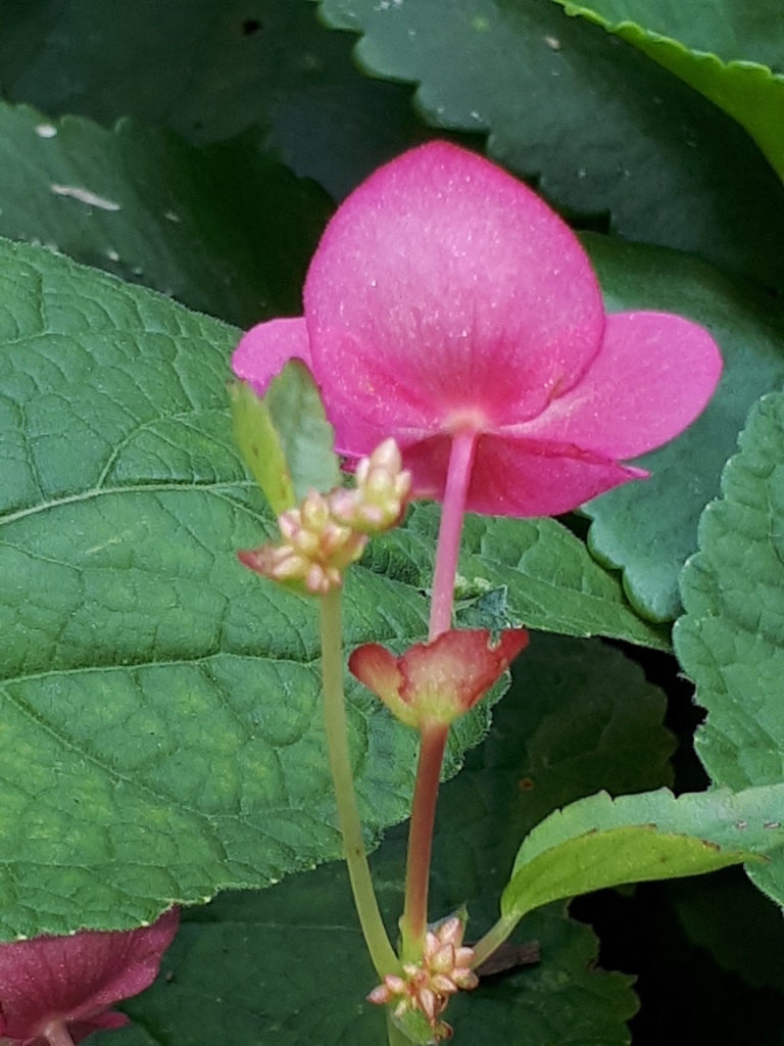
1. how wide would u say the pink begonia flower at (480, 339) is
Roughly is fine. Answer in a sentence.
I'd estimate 4 cm.
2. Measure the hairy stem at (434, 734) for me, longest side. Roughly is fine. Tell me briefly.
5 cm end to end.
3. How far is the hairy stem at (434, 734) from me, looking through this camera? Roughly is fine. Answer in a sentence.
Its depth is about 18 cm.
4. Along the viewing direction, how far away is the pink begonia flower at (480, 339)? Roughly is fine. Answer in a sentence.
It's about 20 cm away.
